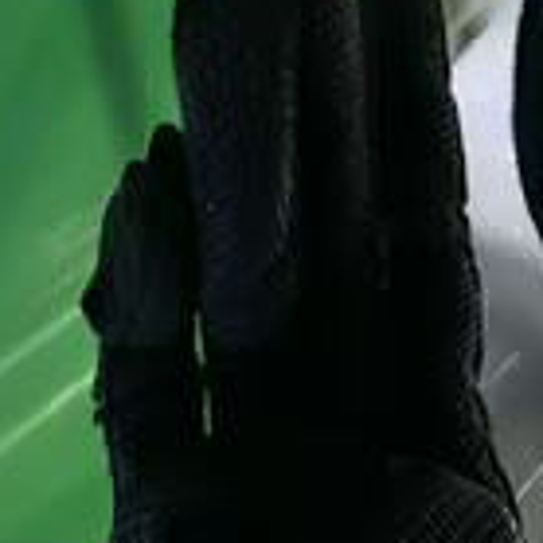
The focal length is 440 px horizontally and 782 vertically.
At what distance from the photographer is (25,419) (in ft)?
3.875

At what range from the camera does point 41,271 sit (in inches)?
45.30

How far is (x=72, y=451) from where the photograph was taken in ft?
4.012

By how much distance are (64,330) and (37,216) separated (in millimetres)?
175

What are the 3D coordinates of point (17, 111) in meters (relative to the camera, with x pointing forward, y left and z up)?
(1.092, 0.608, 0.218)

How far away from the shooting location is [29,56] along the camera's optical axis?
1086mm

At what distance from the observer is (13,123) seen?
3.588 ft

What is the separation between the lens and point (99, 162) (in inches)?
45.58

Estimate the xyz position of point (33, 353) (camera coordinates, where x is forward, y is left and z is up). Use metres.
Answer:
(1.167, 0.599, -0.115)

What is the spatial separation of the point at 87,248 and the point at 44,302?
0.416 feet

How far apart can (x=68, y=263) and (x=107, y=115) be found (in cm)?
23.5

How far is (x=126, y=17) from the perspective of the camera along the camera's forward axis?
3.540ft

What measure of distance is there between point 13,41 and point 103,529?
74.8cm

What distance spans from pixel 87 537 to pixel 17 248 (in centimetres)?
47.5

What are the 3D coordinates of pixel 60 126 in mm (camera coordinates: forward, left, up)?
(1122, 521, 203)

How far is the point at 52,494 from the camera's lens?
4.014 feet

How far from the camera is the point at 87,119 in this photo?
1138mm
